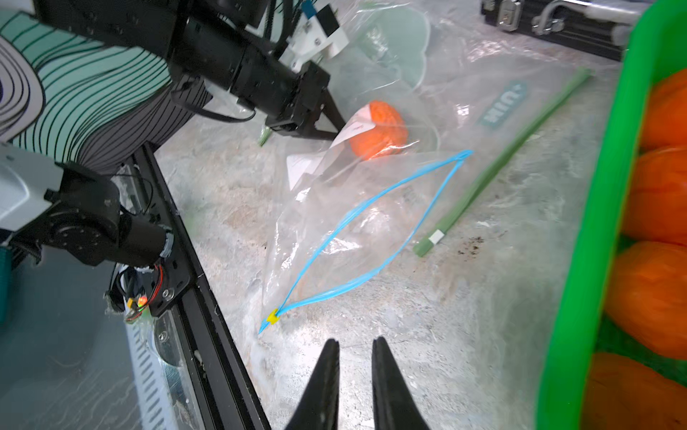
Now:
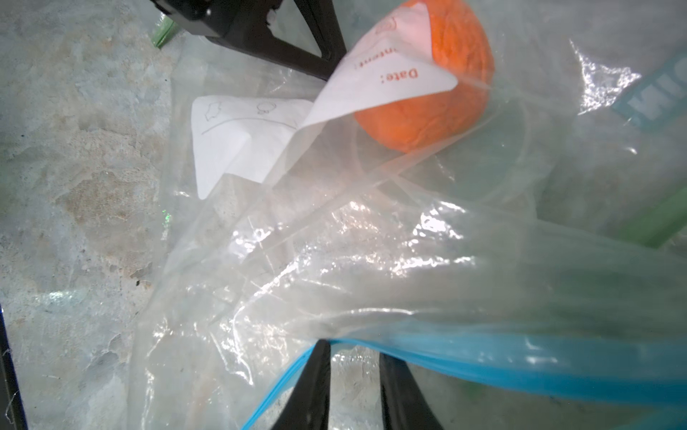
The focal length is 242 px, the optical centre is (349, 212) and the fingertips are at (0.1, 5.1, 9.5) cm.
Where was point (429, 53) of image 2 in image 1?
[370, 119]
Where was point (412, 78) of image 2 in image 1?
[361, 128]
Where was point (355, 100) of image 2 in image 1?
[344, 137]
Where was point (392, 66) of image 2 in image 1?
[355, 126]
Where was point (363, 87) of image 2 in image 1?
[346, 134]
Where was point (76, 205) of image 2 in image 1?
[232, 222]
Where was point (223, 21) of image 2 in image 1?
[302, 129]
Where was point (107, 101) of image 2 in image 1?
[240, 175]
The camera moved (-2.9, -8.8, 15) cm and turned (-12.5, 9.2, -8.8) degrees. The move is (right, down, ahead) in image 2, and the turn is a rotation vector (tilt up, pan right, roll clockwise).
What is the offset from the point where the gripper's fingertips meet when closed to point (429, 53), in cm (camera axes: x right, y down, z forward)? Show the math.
In image 1: (370, 119)
Lens distortion: small
Without the rotation = (370, 119) rotated by (12.5, -9.2, 8.8) degrees = (351, 55)
Parallax in x = 351 - 429 = -78 px
Pixels from centre = 351 - 349 = 2 px
Depth = (focal length · move right - pixels from centre · move ahead) / parallax = (242 · (-2.9) - 2 · 15) / (-78) = (-701.8 - 30) / (-78) = -731.8 / (-78) = 9.4 cm
Right of the camera ≈ 3.1 cm
Down from the camera ≈ -5.7 cm
From the fingertips = (right, down, depth) - fingertips = (3.1, -5.7, 9.4) - (0.1, 5.1, 9.5) = (3.0, -10.8, -0.1) cm
Is that point where the fingertips would close? no
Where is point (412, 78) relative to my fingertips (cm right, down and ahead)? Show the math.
In image 1: (361, 128)
Lens distortion: small
Without the rotation = (361, 128) rotated by (12.5, -9.2, 8.8) degrees = (340, 63)
Parallax in x = 340 - 412 = -72 px
Pixels from centre = 340 - 349 = -9 px
Depth = (focal length · move right - pixels from centre · move ahead) / parallax = (242 · (-2.9) - (-9) · 15) / (-72) = (-701.8 - (-135)) / (-72) = -566.8 / (-72) = 7.9 cm
Right of the camera ≈ 2.0 cm
Down from the camera ≈ -4.1 cm
From the fingertips = (right, down, depth) - fingertips = (2.0, -4.1, 7.9) - (0.1, 5.1, 9.5) = (1.9, -9.2, -1.6) cm
Is that point where the fingertips would close? no
